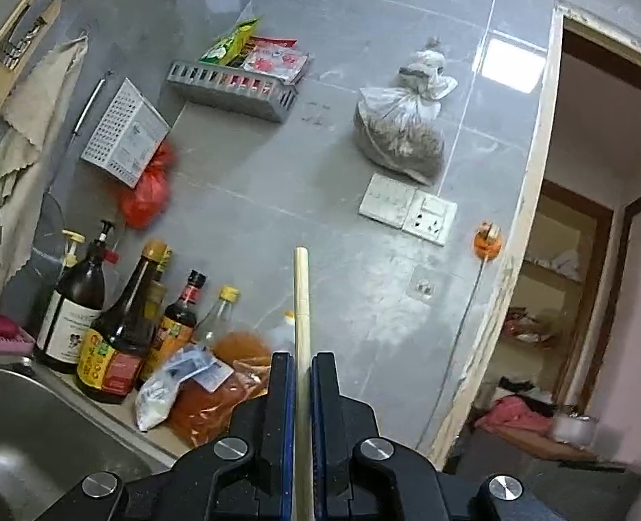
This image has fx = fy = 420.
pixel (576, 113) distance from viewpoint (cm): 167.3
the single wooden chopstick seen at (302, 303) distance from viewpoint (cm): 14.0
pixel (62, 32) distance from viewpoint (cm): 48.1
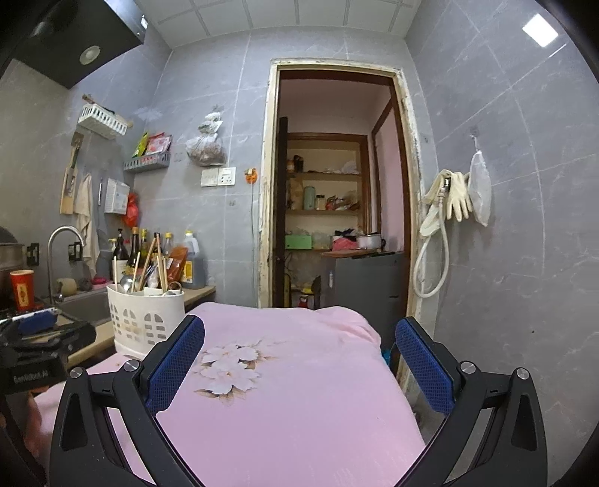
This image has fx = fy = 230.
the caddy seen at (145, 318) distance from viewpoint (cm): 29.4
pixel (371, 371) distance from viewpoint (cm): 32.0
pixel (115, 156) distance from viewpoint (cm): 81.2
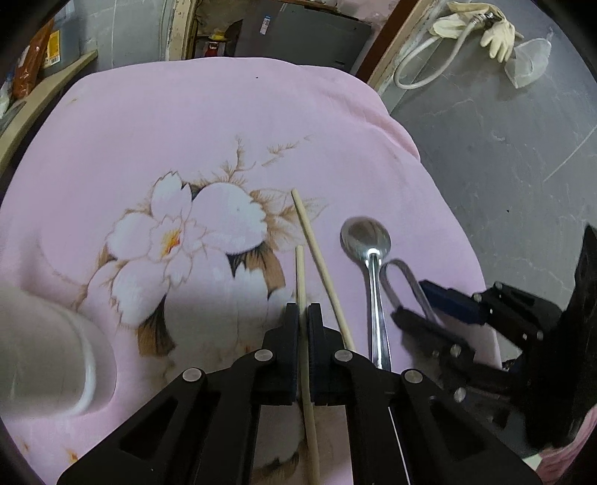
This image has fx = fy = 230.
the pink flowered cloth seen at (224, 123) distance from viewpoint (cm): 16.6
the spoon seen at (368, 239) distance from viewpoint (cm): 15.5
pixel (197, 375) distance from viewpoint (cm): 6.5
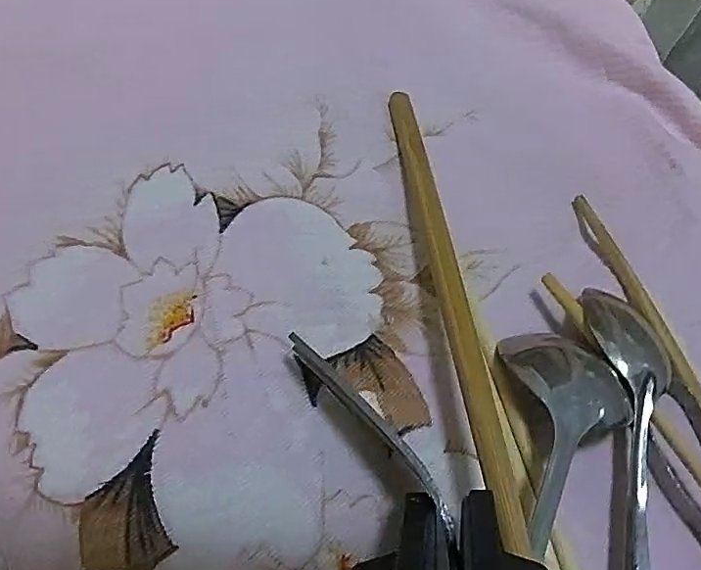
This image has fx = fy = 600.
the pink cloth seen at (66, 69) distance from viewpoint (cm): 18.8
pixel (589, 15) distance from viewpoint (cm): 31.3
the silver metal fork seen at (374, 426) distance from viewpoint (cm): 13.7
